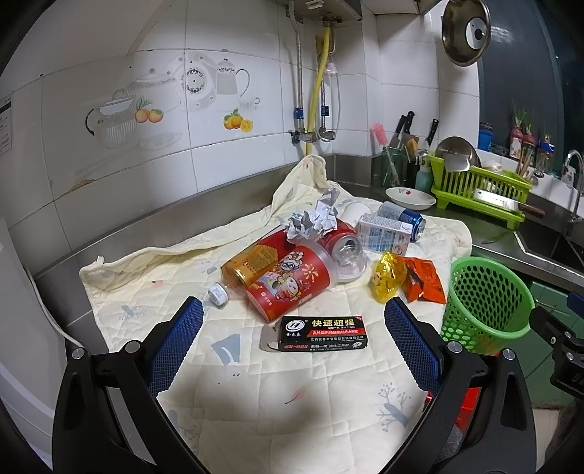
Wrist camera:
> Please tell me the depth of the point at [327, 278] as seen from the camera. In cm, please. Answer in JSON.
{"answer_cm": 31.5}
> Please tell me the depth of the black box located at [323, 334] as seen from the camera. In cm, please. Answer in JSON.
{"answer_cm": 25.6}
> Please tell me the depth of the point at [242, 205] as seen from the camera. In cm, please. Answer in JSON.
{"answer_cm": 59.1}
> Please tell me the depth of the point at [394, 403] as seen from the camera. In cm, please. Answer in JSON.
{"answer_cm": 17.9}
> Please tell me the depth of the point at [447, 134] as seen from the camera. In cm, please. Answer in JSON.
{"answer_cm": 77.0}
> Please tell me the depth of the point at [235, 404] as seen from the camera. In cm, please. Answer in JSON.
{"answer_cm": 18.8}
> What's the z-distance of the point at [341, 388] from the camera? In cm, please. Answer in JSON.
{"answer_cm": 20.7}
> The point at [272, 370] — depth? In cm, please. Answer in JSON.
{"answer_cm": 23.3}
